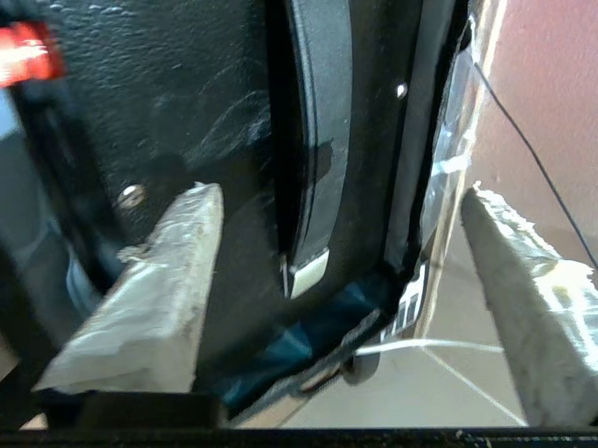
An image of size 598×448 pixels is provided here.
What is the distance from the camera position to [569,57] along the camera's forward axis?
36.7cm

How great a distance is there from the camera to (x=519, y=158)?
44.6 cm

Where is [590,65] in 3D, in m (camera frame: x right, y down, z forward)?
(0.268, -0.147, 0.357)

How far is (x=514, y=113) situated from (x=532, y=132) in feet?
0.094

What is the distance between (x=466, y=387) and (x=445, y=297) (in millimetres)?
191

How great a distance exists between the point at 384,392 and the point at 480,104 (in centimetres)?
52.2

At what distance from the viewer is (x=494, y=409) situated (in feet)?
2.180

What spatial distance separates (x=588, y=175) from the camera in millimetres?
397

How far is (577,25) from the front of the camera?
0.353 meters

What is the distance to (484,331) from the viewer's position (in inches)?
24.37

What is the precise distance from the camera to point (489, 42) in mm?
415

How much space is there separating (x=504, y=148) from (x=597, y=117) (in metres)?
0.099

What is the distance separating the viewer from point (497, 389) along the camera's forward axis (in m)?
0.647

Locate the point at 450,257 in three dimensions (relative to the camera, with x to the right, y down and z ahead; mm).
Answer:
(234, 52, 610)

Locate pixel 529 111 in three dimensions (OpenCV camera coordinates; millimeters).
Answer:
(246, -120, 417)

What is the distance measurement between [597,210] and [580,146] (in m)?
0.071

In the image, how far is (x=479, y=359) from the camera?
2.139 ft
